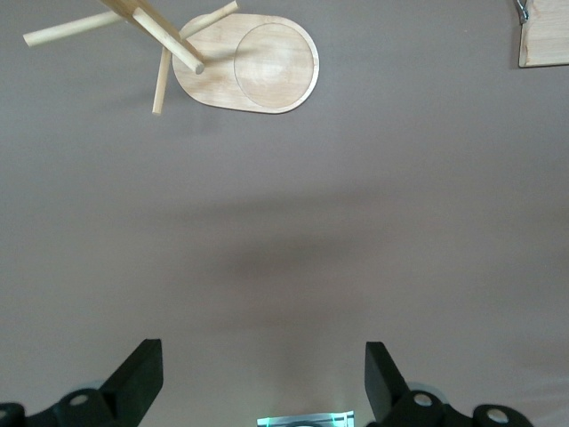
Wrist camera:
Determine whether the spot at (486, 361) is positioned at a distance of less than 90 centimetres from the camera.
yes
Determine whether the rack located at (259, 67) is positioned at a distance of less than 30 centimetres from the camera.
no
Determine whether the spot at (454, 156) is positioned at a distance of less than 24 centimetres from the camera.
no
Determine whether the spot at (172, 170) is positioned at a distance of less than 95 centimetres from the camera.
yes
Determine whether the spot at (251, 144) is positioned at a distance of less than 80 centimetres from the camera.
yes
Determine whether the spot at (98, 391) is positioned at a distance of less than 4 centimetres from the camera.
no
